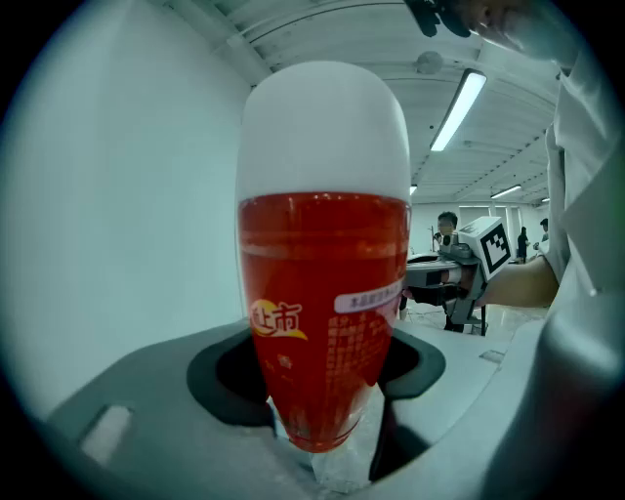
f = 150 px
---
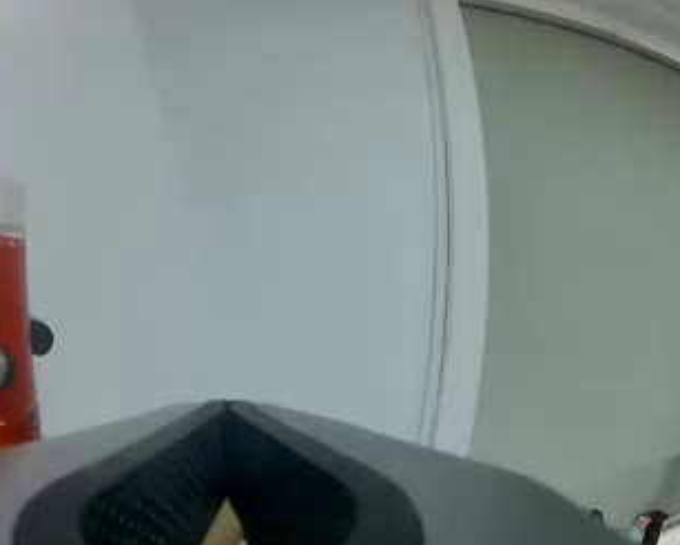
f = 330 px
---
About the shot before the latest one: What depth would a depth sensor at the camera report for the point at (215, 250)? 64.1 cm
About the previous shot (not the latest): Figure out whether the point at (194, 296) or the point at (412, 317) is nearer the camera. the point at (194, 296)
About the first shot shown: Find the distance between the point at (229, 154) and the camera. 70.6 cm
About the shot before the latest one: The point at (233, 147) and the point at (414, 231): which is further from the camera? the point at (414, 231)
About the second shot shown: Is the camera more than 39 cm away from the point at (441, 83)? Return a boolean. true
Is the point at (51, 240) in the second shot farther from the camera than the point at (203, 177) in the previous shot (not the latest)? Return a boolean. true
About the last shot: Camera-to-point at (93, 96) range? 77.1 cm
